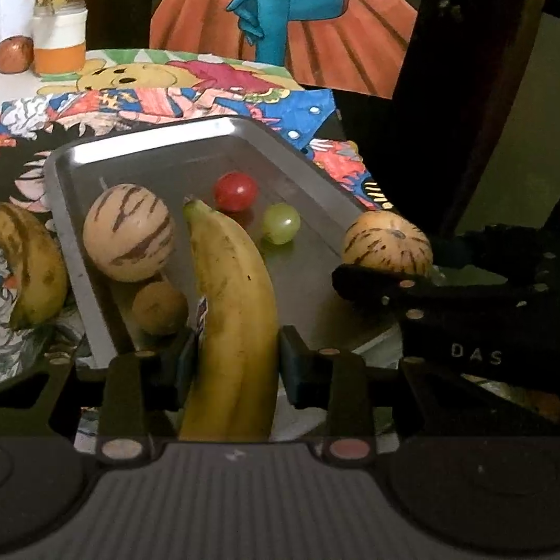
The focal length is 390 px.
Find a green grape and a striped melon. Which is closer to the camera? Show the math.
Green grape: at (280, 223), depth: about 24.8 cm
Striped melon: at (129, 225), depth: about 18.9 cm
Depths: 18.9 < 24.8
Closer to the camera: striped melon
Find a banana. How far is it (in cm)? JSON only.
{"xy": [36, 260], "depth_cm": 18.1}
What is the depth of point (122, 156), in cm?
32.2
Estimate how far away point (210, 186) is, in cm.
30.0
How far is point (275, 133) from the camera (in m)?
0.349
